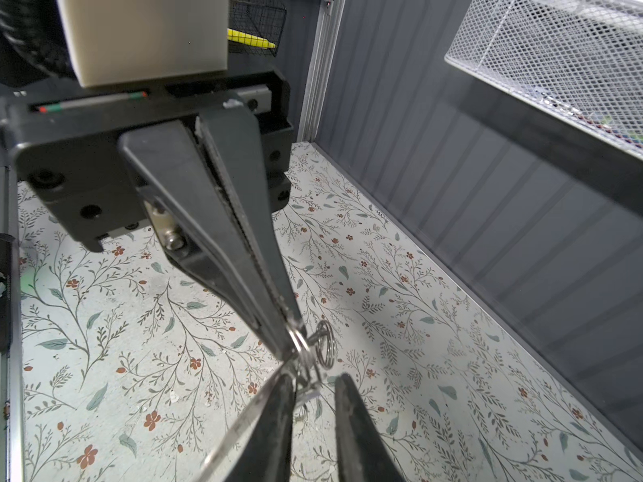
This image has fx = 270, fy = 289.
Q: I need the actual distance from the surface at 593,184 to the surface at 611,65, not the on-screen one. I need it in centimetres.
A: ~17.0 cm
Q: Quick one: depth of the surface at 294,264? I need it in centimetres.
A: ~54.5 cm
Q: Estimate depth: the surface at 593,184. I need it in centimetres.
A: ~43.0 cm
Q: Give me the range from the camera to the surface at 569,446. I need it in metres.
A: ~0.436 m
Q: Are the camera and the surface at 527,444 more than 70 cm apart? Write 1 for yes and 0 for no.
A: 0
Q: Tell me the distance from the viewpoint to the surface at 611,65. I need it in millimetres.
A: ~331 mm
